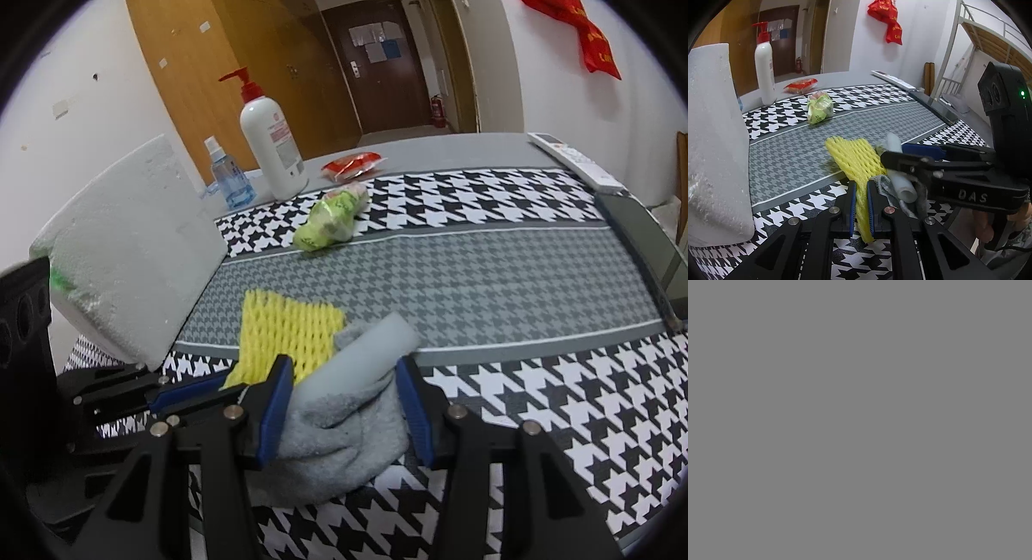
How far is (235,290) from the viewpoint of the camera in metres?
0.23

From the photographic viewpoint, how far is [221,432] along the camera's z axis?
2.53 inches

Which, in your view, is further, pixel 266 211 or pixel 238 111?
pixel 238 111

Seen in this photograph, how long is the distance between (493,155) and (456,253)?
0.721 ft

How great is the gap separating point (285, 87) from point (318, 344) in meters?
1.84

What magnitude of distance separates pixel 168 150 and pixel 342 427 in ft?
0.91

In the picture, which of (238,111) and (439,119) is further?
(439,119)

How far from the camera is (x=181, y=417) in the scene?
98 mm

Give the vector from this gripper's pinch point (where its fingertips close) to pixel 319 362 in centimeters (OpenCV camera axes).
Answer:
(-1.4, 0.0, 0.8)

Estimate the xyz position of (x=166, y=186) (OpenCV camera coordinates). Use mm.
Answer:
(-170, -102, 195)

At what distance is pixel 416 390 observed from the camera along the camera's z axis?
91 mm

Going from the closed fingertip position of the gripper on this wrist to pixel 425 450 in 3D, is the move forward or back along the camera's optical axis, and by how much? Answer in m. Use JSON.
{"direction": "back", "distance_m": 0.061}

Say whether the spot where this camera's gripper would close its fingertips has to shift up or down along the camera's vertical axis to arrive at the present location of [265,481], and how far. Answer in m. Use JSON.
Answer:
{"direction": "down", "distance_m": 0.051}

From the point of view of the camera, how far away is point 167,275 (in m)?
0.20

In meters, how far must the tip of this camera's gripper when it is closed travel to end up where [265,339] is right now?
0.05

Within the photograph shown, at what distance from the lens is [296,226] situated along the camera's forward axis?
10.87 inches

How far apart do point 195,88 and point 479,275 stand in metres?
1.66

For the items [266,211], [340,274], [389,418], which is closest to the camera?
[389,418]

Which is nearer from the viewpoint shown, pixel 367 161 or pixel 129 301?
pixel 129 301

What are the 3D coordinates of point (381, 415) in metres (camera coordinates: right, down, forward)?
(0.017, 0.058, 0.114)

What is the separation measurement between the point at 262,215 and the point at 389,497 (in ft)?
1.09

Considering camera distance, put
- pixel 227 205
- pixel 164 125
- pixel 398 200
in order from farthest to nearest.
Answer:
pixel 164 125
pixel 227 205
pixel 398 200

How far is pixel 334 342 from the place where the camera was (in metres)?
0.14

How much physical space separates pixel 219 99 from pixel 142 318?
4.780ft

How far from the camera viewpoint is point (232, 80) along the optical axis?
3.077 feet

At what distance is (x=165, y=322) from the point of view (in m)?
0.20

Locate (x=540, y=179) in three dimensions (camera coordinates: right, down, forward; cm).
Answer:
(22.3, -12.9, 21.7)
